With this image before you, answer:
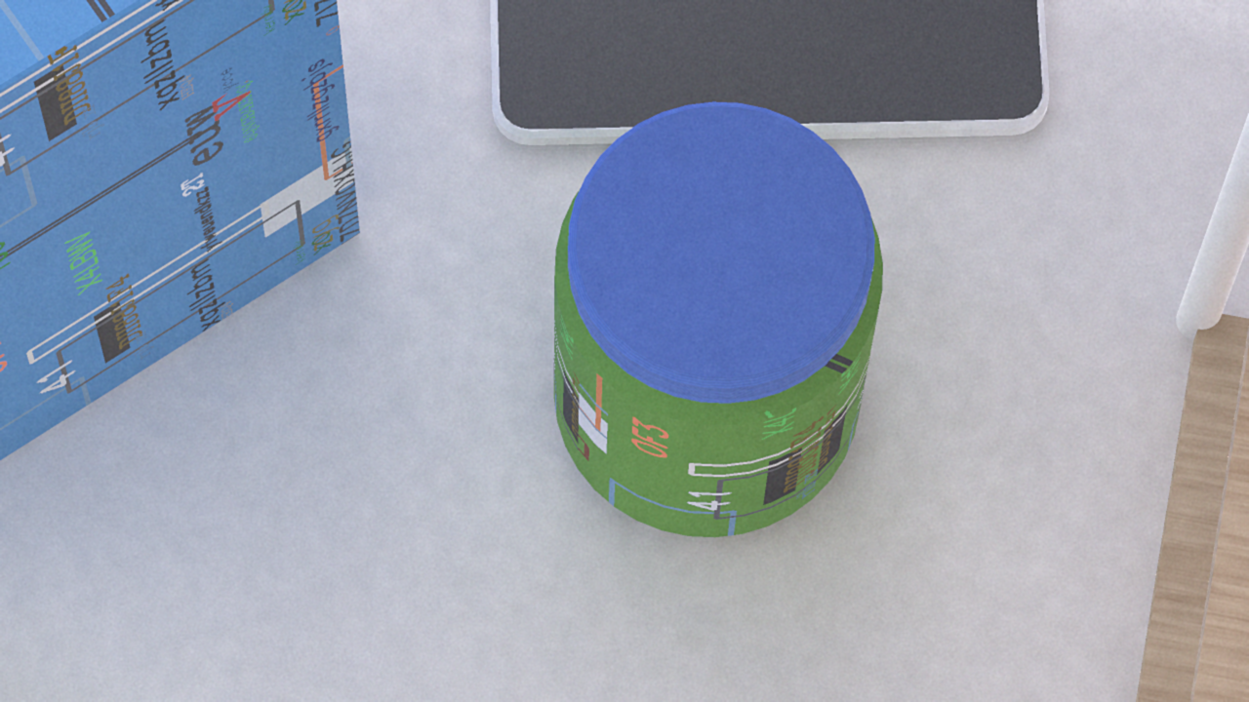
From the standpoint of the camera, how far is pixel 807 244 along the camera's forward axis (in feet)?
3.844

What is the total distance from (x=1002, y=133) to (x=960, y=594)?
13.0 cm

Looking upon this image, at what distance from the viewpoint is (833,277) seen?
3.834ft

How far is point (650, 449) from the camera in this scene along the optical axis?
3.955ft

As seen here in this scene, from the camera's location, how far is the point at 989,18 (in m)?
1.311

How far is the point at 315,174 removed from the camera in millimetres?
1238

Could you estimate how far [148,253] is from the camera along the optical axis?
3.978 ft

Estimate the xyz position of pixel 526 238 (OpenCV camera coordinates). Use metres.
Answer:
(-0.026, -0.030, 1.296)

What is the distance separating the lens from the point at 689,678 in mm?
1255

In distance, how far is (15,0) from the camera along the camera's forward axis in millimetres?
1081

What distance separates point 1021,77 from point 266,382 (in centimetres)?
22.0

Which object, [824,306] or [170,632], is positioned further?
[170,632]

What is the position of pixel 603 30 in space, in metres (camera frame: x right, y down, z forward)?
(-0.006, -0.087, 1.308)

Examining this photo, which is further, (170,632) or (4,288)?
(170,632)

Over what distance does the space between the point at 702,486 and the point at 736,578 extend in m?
0.051

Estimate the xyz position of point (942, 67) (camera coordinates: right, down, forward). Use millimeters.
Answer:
(86, -77, 1306)

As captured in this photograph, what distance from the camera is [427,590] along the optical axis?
1262 millimetres

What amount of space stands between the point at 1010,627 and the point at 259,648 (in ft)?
0.644

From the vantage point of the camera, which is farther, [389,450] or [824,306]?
[389,450]

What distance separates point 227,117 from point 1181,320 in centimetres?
27.4

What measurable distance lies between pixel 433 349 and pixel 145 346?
0.253ft
